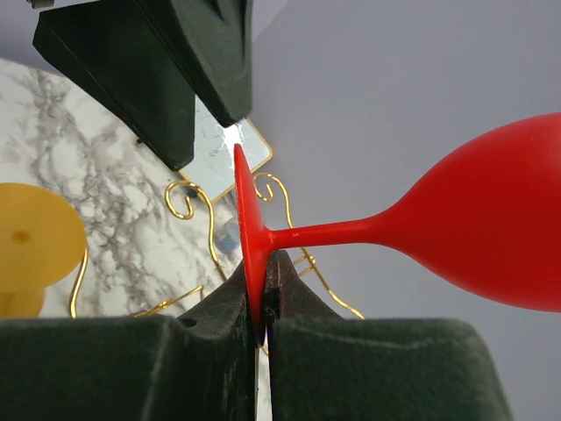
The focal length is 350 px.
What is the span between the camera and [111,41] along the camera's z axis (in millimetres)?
137

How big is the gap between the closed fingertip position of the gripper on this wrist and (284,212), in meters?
0.652

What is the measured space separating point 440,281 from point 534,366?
18.0 centimetres

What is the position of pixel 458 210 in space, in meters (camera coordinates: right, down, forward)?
(0.060, 0.000, 0.117)

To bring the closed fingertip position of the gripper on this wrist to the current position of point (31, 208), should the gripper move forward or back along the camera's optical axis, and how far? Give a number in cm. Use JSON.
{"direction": "forward", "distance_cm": 8.0}

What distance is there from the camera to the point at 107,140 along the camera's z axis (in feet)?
2.108

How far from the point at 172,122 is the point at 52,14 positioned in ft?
0.186

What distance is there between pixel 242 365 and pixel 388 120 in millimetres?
664

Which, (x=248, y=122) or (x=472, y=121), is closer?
(x=472, y=121)

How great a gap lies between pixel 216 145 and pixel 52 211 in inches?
21.36

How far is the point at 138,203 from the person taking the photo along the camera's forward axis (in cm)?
62.1

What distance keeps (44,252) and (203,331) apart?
20.6 centimetres

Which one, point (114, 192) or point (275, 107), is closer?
point (114, 192)

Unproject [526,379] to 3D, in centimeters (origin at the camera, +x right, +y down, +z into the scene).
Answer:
(38.7, 26.5, 54.0)

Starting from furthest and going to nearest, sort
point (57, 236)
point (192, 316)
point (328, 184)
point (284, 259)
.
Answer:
point (328, 184), point (57, 236), point (284, 259), point (192, 316)

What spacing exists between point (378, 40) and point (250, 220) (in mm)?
674

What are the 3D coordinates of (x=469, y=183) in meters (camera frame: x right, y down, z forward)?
(0.063, -0.010, 0.116)

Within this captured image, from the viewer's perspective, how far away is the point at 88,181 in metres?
0.567

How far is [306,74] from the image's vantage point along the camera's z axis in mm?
758

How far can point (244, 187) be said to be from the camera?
11.2cm

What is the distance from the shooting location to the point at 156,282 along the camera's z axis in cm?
56.5

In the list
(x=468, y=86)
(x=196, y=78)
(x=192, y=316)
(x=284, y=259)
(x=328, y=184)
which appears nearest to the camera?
(x=192, y=316)

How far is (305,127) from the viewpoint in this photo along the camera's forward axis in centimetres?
76.4

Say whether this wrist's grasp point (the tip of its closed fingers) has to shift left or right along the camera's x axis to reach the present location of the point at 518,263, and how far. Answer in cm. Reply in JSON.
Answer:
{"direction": "right", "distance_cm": 8.4}

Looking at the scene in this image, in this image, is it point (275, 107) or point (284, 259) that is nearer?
point (284, 259)

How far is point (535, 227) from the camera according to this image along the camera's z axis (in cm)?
10.6

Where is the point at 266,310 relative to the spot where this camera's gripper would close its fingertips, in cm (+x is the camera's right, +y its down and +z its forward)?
(0.3, 0.7, -5.9)
